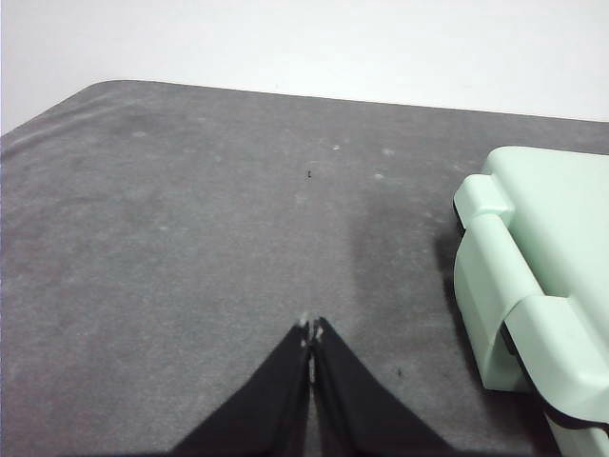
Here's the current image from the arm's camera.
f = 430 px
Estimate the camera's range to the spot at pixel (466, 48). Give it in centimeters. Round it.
Maybe 65 centimeters.
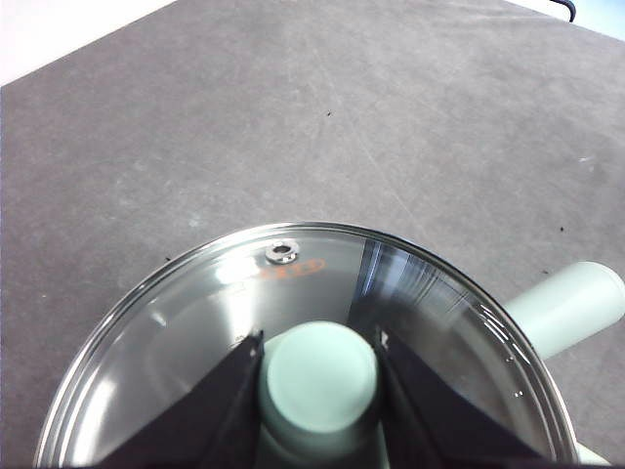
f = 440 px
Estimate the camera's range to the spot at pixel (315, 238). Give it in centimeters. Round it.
Maybe 18 centimeters.
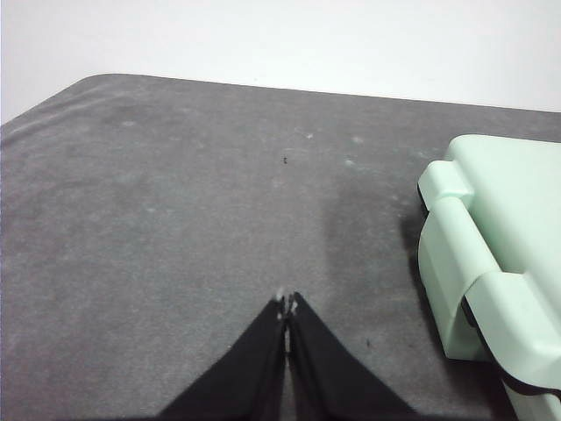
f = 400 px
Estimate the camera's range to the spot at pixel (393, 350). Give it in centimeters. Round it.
Maybe 25 centimeters.
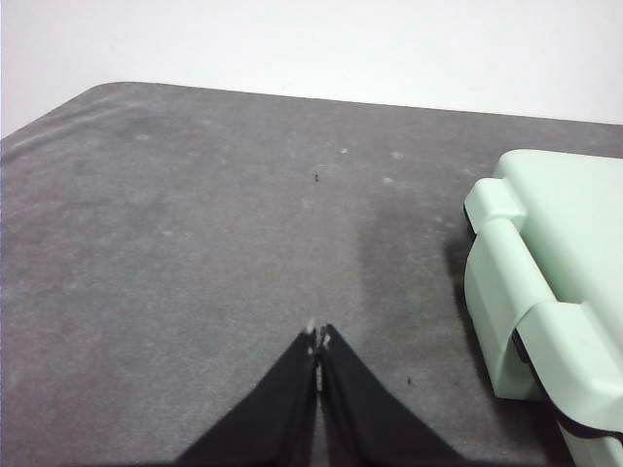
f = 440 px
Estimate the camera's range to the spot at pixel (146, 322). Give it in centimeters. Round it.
Maybe 28 centimeters.
